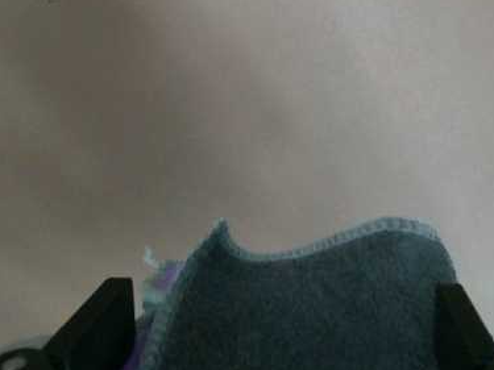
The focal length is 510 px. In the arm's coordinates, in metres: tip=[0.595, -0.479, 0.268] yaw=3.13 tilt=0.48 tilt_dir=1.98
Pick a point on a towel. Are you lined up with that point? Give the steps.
Towel: at (302, 324)
Where the gripper would land: (285, 310)
Offset right in the picture ≈ 0.004 m
Offset up in the picture ≈ 0.000 m
Picture right, in the arm's axes = (cos(yaw), sin(yaw)) = (cos(3.13), sin(3.13)) = (-1.000, 0.012)
Picture up, in the arm's axes = (-sin(yaw), cos(yaw)) = (-0.012, -1.000)
Move = offset right × picture right + offset up × picture up = 0.004 × (-1.000, 0.012) + 0.000 × (-0.012, -1.000) = (-0.004, 0.000) m
Goal = tip + move = (0.595, -0.479) + (-0.004, 0.000) = (0.591, -0.479) m
Distance to move = √((-0.004)² + 0.000²) = 0.004 m
Lined up (within 0.02 m)? 0.004 < 0.02, so yes
